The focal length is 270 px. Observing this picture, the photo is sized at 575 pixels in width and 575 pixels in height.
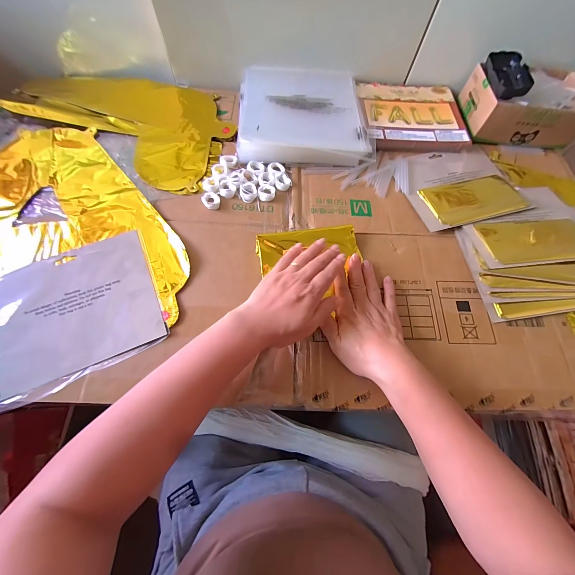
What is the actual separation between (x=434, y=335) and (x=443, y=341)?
1.4cm

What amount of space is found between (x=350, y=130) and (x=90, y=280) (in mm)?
471

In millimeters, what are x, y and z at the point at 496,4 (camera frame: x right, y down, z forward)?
(427, -577, 559)

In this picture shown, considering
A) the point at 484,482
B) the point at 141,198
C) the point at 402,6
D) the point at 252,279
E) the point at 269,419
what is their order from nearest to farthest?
the point at 484,482, the point at 252,279, the point at 141,198, the point at 269,419, the point at 402,6

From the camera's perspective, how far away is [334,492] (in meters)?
0.377

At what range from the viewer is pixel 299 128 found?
46.5cm

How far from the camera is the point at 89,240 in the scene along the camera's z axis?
1.272 feet

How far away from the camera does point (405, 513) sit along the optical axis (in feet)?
1.393

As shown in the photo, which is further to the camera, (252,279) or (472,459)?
(252,279)

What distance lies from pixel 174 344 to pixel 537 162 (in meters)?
0.707

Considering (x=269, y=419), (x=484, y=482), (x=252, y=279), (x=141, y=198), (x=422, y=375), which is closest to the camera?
(x=484, y=482)

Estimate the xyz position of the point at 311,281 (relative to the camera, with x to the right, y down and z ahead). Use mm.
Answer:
(28, -7, 316)

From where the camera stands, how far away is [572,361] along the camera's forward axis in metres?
0.363

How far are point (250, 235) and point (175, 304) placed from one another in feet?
0.467

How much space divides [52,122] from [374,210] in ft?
1.900

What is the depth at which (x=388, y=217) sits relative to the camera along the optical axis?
1.424 ft

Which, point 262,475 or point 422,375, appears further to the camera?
point 262,475

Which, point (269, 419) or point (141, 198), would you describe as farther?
point (269, 419)

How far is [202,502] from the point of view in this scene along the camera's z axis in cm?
37.3

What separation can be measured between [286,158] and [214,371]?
362 mm

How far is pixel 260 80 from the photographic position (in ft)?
1.703

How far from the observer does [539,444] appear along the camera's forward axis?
0.604 metres

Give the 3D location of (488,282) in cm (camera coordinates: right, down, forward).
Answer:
(27.8, -0.6, 37.8)
